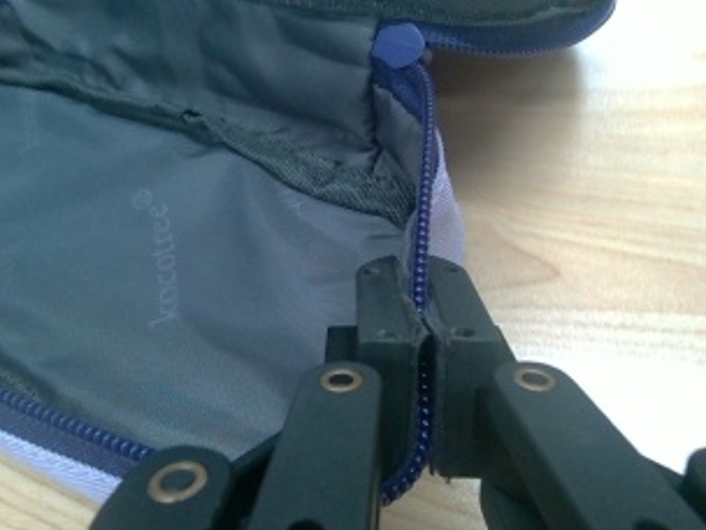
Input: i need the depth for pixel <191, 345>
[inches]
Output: Maybe 5 in.
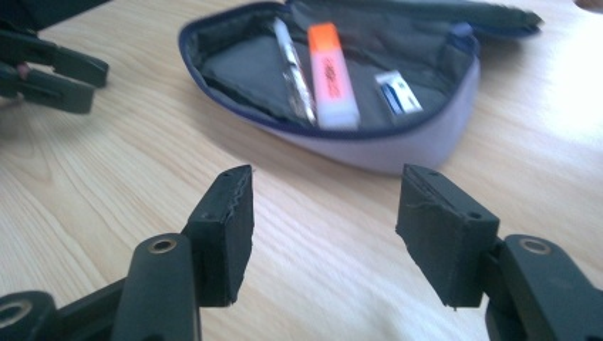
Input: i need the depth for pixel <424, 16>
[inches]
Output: Maybe 9 in.
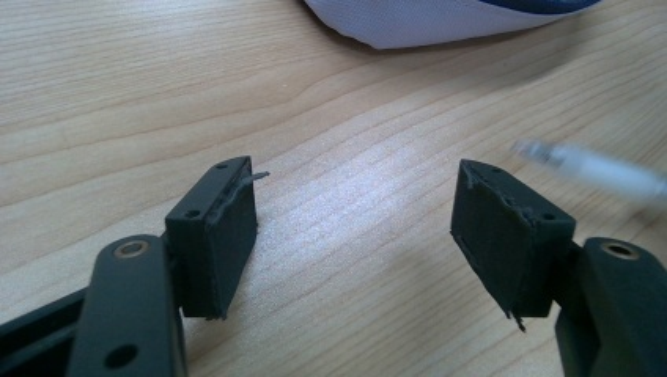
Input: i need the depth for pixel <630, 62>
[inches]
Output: Maybe 8 in.
